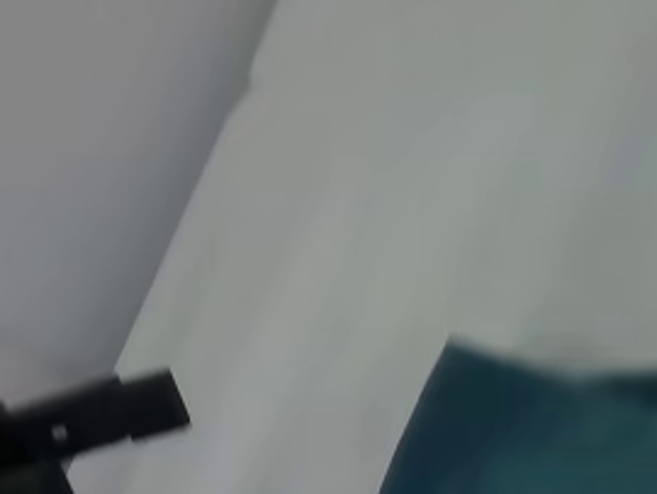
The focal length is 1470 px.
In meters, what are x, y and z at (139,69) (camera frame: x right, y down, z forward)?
(-0.124, -0.117, 0.991)

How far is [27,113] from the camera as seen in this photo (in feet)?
3.154

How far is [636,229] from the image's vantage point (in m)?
0.467

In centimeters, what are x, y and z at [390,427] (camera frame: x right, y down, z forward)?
(2.3, 6.7, 54.7)

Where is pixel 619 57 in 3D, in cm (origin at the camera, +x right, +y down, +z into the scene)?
(10.5, -6.9, 53.3)

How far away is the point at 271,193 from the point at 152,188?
0.652ft

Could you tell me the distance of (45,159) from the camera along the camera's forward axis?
965 millimetres

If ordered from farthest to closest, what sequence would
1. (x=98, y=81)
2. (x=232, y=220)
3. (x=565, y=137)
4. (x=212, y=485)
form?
(x=98, y=81) > (x=232, y=220) > (x=212, y=485) > (x=565, y=137)

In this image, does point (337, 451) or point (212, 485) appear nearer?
point (337, 451)

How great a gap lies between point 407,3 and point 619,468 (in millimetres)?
422

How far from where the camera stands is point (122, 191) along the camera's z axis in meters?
0.984

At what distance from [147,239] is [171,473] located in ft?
0.923

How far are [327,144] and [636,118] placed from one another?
28.7 cm

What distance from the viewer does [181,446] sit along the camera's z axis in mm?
744

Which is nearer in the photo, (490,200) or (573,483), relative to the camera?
(573,483)

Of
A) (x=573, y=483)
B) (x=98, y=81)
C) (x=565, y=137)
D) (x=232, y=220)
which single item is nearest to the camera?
(x=573, y=483)

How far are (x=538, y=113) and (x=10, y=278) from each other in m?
0.483

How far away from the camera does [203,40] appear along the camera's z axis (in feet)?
3.312

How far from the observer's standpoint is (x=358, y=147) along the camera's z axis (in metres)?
0.726

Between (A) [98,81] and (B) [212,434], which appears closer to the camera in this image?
(B) [212,434]

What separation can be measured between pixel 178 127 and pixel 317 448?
44.3 centimetres

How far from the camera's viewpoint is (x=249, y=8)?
102.2 cm

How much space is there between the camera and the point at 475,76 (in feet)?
2.097
